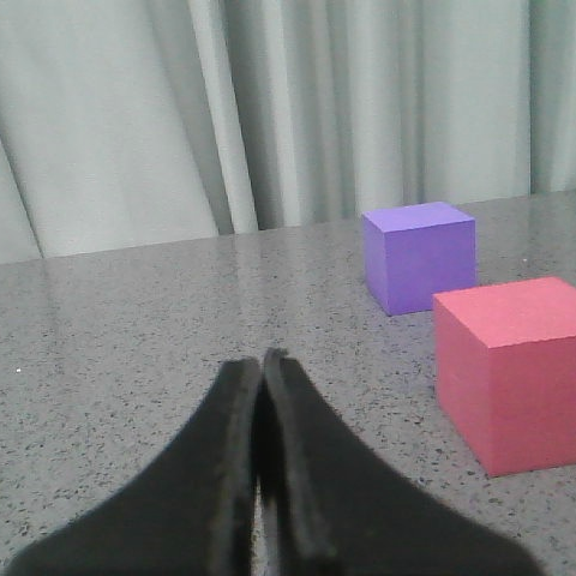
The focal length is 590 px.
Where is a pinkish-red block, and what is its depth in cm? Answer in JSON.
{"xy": [537, 359], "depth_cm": 22.6}
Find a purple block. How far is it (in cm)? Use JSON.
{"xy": [421, 245], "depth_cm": 38.4}
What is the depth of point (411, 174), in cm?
68.5
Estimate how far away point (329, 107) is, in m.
0.658
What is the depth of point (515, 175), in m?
0.648
